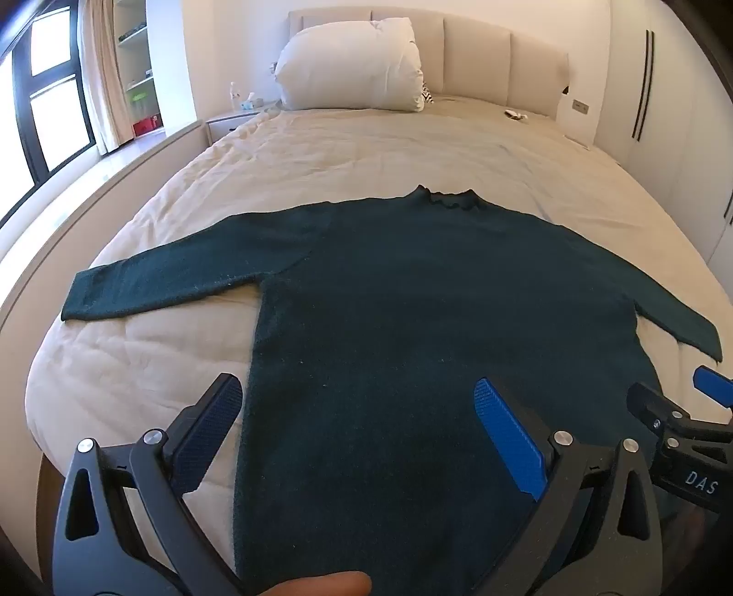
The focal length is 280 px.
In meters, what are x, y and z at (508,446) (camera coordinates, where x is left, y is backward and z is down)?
(-0.049, -0.075, 0.050)

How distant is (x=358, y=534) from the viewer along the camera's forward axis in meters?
0.147

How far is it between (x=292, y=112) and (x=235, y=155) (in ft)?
1.942

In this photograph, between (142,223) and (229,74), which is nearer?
(142,223)

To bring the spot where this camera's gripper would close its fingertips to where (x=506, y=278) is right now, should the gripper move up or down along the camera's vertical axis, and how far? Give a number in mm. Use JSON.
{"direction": "up", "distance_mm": 56}

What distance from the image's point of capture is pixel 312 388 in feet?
0.747

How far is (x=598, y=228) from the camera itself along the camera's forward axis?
0.436 m

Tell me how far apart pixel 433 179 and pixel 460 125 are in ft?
2.144

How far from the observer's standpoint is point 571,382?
21.5cm

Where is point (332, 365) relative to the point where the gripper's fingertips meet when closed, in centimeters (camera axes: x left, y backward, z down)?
(2.2, -11.2, 2.5)

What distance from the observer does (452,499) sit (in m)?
0.162

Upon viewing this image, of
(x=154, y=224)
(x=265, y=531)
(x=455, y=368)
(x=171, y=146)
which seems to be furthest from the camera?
(x=171, y=146)

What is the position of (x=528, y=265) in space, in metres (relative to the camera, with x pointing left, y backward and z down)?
(-0.225, -0.327, -0.040)

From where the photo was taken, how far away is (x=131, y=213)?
44.34 inches

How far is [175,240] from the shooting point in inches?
15.65

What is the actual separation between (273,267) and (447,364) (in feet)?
0.727

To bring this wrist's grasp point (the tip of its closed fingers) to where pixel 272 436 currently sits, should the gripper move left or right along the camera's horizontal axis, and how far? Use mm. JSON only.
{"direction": "left", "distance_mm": 68}

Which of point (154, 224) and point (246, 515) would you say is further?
point (154, 224)

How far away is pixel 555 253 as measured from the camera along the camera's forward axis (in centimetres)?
34.5

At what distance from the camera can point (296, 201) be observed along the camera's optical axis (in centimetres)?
45.6

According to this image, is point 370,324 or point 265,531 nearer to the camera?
point 265,531

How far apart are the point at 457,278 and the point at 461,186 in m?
0.290

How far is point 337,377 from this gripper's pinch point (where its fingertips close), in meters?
0.111

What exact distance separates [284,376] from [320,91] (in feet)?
4.057

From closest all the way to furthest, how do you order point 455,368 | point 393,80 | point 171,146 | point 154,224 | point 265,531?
point 265,531 < point 455,368 < point 154,224 < point 393,80 < point 171,146

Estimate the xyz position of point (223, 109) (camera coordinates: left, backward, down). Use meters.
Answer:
(1.060, -1.686, -1.457)

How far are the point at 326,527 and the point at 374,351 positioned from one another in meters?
0.156
